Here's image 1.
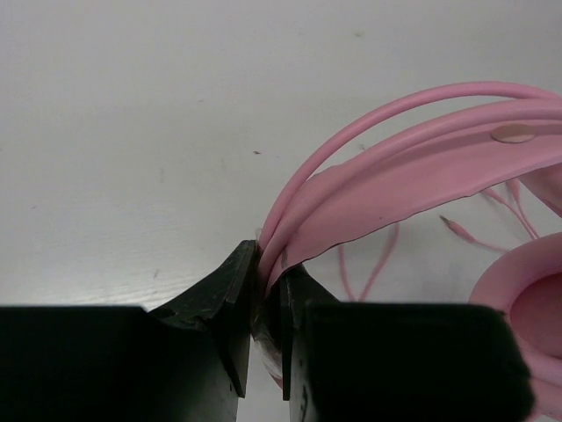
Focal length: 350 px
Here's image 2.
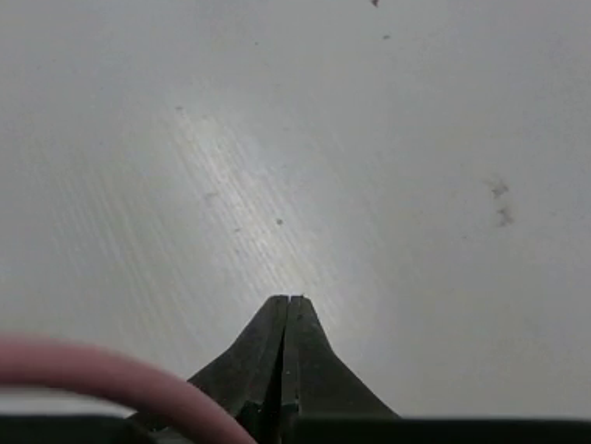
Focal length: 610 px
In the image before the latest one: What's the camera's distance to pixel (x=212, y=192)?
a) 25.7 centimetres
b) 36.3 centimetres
b

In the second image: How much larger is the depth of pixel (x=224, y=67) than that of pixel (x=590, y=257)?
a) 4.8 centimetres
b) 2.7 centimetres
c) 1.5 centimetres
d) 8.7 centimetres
a

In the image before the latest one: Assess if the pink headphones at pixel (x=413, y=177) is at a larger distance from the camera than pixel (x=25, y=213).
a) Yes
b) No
b

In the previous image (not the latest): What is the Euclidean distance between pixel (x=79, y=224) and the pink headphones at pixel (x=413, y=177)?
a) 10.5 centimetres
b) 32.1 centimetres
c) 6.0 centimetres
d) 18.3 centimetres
b

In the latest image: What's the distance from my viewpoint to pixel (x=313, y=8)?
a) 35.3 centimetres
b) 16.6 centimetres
a

